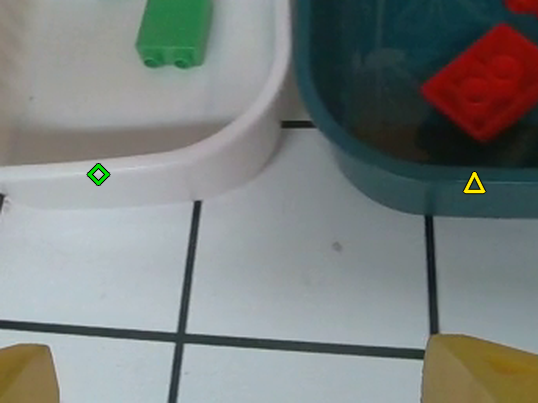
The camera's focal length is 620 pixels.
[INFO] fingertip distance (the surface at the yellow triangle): 5in
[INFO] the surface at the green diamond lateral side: left
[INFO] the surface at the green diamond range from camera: 9in
